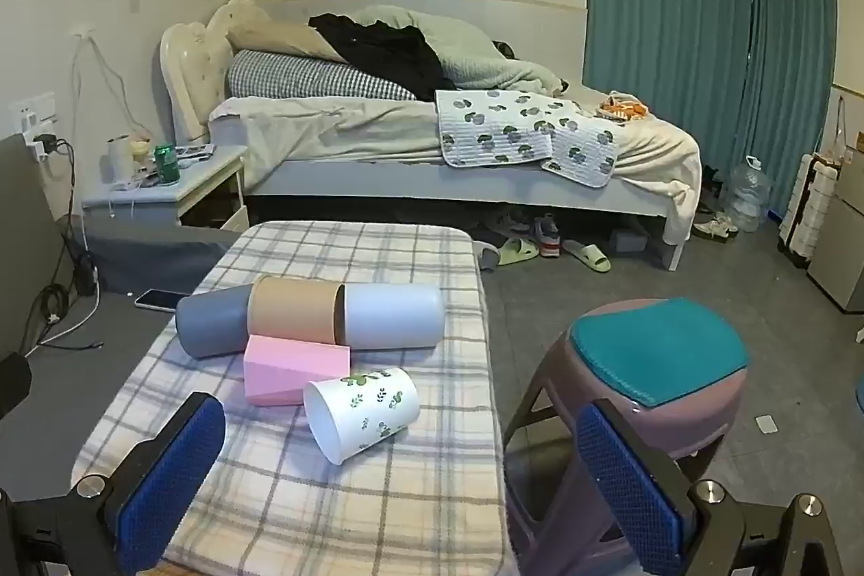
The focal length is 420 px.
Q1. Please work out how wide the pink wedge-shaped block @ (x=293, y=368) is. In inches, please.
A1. 2.3 inches.

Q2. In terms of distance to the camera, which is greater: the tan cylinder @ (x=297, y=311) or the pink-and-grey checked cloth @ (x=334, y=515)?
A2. The tan cylinder.

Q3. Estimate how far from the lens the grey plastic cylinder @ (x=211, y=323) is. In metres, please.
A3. 0.410 metres.

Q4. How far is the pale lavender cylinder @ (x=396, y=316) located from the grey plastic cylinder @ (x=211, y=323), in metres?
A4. 0.195 metres.

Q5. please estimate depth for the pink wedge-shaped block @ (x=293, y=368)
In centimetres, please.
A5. 35.7 centimetres.

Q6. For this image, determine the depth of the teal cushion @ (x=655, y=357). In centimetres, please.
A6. 49.9 centimetres.

